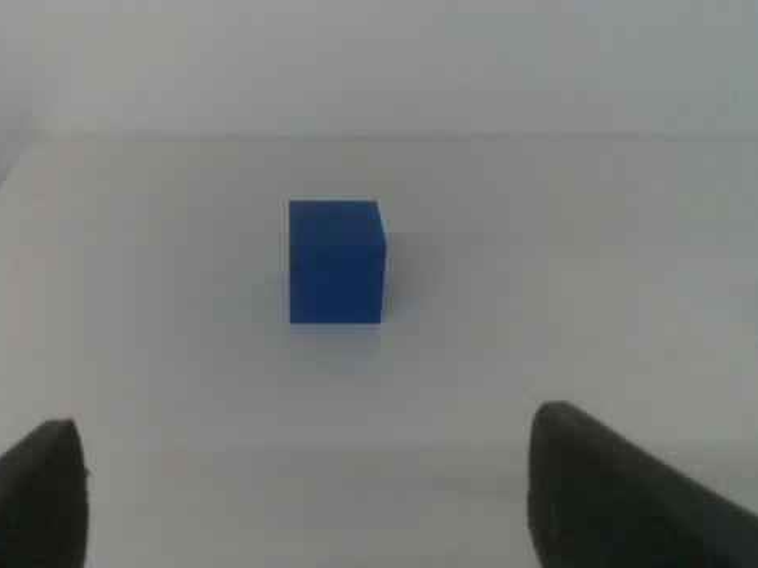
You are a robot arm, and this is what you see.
Could you work out how far sideways the hand needs to shift to line up with the small matte blue cube (inches)? -> right 0.8
How far ahead, along the approach direction, is the small matte blue cube from the gripper fingers (inches)? -> 9.9
